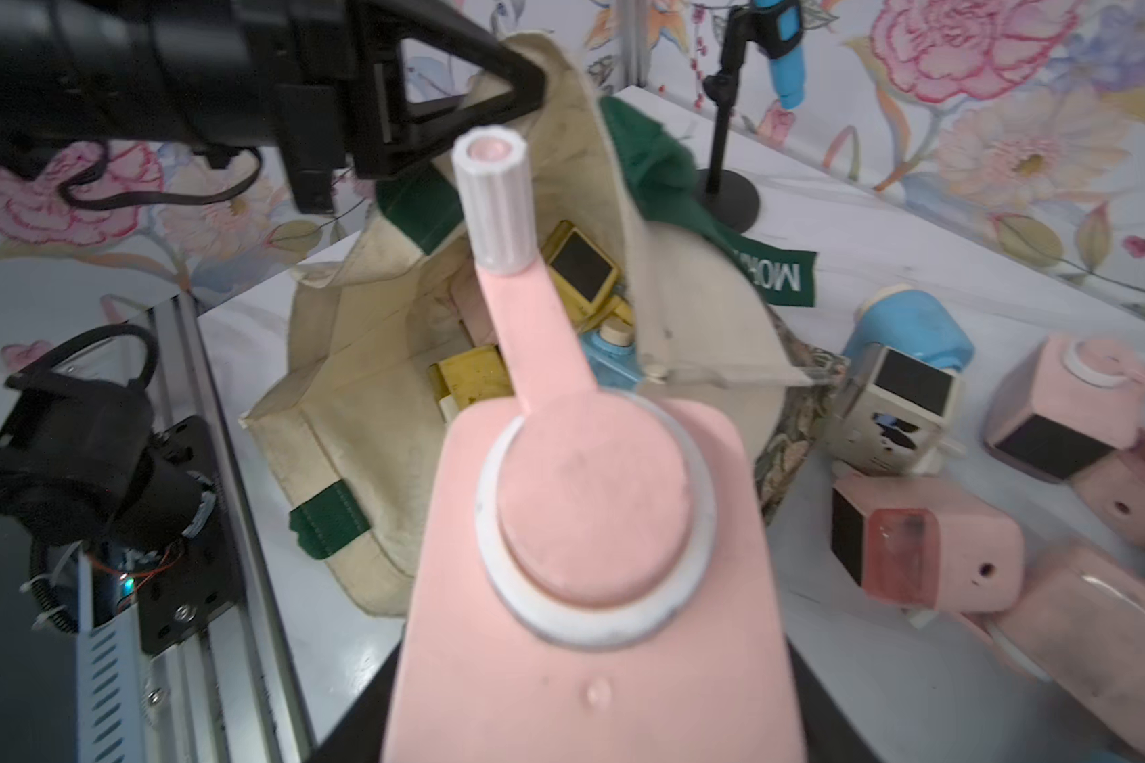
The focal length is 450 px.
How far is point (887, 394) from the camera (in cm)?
29.4
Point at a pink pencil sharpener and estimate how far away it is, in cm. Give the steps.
Pixel: (928, 548)
Endpoints: (924, 607), (930, 477)
Span in pixels = √((930 - 924)² + (607 - 477)²) = 130 px
Real span ≈ 7.8 cm
Distance from the camera = focal length × real span / span in pixels = 450 × 7.8 / 130 = 27.0 cm
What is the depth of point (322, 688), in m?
0.31
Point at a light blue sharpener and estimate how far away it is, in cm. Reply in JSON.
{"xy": [901, 319], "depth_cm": 33.5}
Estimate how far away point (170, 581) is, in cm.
36.0
